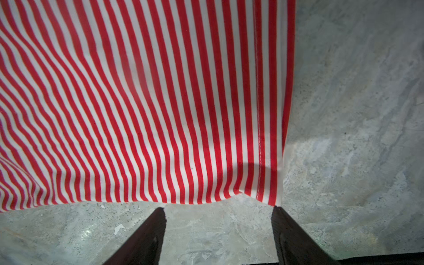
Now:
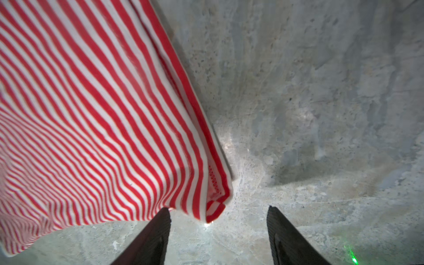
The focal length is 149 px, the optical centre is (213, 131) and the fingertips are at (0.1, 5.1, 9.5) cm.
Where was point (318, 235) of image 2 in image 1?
[319, 231]
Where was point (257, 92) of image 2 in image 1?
[328, 123]
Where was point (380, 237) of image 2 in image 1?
[355, 235]
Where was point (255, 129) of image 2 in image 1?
[314, 147]
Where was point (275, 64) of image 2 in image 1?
[347, 109]
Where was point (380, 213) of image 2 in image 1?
[362, 218]
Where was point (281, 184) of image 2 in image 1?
[312, 189]
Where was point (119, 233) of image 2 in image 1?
[133, 216]
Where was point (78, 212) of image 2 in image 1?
[101, 187]
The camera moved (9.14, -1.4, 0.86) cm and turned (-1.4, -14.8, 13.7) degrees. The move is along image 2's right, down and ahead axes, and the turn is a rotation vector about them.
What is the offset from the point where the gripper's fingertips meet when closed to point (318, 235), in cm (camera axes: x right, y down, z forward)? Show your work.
In image 1: (319, 231)
Lens distortion: small
Corrected for the turn = (319, 231) rotated by (1.4, 14.8, -13.7) degrees = (419, 214)
Parallax in x = 419 − 318 = 101 px
Pixels from centre = 419 − 213 = 206 px
Depth = (focal length × move right − pixels from centre × move ahead) / parallax = (149 × 9.14 − 206 × 0.86) / 101 = (1361.86 − 177.16) / 101 = 1184.7 / 101 = 11.7 cm
Right of the camera ≈ 8.3 cm
Down from the camera ≈ 7.6 cm
From the fingertips = (right, down, depth) − fingertips = (8.3, 7.6, 11.7) − (0.1, 5.1, 9.5) = (8.2, 2.5, 2.2) cm
If I closed now, would that point be between the fingertips? no
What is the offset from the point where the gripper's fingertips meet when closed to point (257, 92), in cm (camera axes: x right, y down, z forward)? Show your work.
In image 1: (328, 123)
Lens distortion: small
Corrected for the turn = (328, 123) rotated by (1.4, 14.8, -13.7) degrees = (399, 76)
Parallax in x = 399 − 257 = 142 px
Pixels from centre = 399 − 213 = 186 px
Depth = (focal length × move right − pixels from centre × move ahead) / parallax = (149 × 9.14 − 186 × 0.86) / 142 = (1361.86 − 159.96) / 142 = 1201.9 / 142 = 8.5 cm
Right of the camera ≈ 2.5 cm
Down from the camera ≈ -2.0 cm
From the fingertips = (right, down, depth) − fingertips = (2.5, -2.0, 8.5) − (0.1, 5.1, 9.5) = (2.4, -7.1, -1.0) cm
If I closed now, would that point be between the fingertips? no
